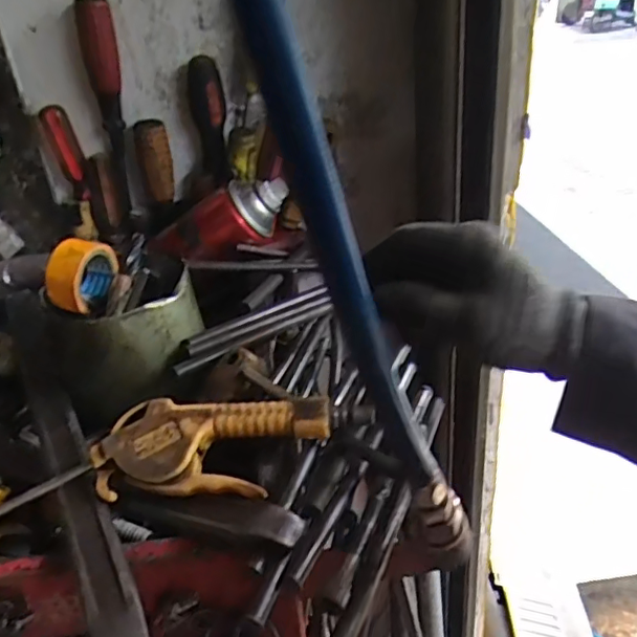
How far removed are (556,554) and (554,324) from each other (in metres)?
1.268

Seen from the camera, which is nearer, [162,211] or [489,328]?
[489,328]

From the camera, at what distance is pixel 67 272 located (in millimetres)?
411

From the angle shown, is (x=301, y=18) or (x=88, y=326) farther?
(x=301, y=18)

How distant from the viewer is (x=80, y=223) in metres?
0.553

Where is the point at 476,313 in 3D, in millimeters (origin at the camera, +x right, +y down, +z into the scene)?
(85, -3, 317)

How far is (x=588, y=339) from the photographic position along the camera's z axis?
32.8cm

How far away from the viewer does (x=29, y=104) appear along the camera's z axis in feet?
1.685

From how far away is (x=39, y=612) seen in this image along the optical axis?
308 mm

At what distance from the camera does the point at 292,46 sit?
136 millimetres

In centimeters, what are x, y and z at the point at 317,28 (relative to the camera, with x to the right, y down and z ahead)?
(0.0, -24.4, 49.8)

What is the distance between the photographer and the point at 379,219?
1.979ft

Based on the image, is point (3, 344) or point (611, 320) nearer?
point (611, 320)

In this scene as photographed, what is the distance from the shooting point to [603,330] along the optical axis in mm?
331

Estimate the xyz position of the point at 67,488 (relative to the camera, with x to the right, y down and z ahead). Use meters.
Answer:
(-0.139, 0.094, 0.327)

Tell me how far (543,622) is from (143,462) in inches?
47.64

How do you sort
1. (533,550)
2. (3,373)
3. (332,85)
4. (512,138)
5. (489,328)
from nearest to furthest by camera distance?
(489,328) → (3,373) → (332,85) → (512,138) → (533,550)

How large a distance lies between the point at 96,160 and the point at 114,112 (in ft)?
0.151

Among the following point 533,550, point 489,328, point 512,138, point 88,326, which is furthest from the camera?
point 533,550

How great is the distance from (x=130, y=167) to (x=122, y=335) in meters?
0.230

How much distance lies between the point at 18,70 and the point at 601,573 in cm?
158.2

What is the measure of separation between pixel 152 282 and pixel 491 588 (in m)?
1.137

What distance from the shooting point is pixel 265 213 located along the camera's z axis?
19.81 inches
